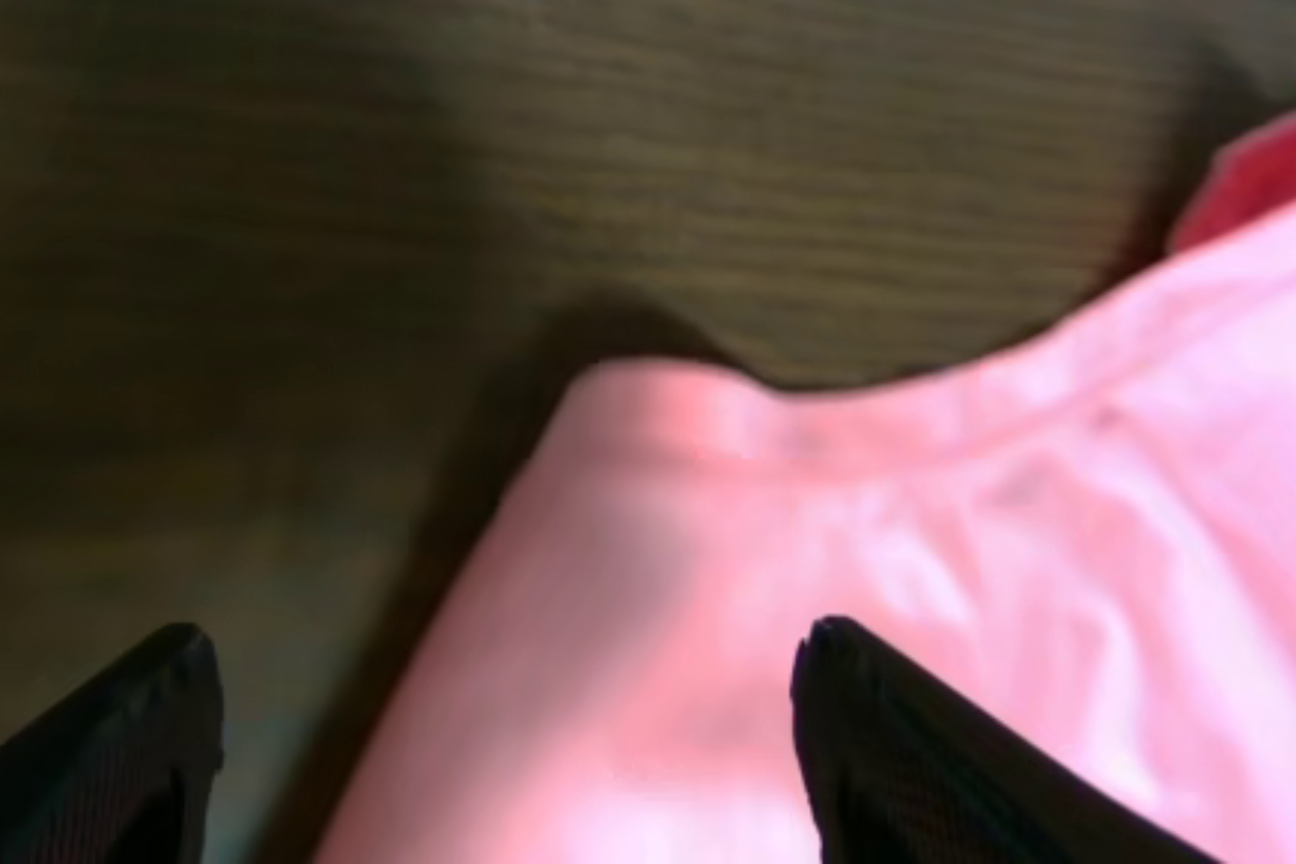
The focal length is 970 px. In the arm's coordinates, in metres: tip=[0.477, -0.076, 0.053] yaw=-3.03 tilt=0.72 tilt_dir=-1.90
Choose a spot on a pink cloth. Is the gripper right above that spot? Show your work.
Pink cloth: pixel (1121, 516)
Going straight down, the gripper lands at: (366, 611)
Gap right in the image ≈ 0.163 m
Gap up in the image ≈ 0.015 m
Image right, in the arm's axes = (cos(yaw), sin(yaw)) = (cos(-3.03), sin(-3.03)) = (-0.994, -0.111)
Image up, in the arm's axes = (-sin(yaw), cos(yaw)) = (0.111, -0.994)
Move = gap right × image right + gap up × image up = 0.163 × (-0.994, -0.111) + 0.015 × (0.111, -0.994) = (-0.160, -0.033) m
Goal = tip + move = (0.477, -0.076) + (-0.160, -0.033) = (0.317, -0.109) m
Distance to move = √((-0.160)² + (-0.033)²) = 0.163 m
Lined up (within 0.02 m)? 0.163 ≥ 0.02, so no
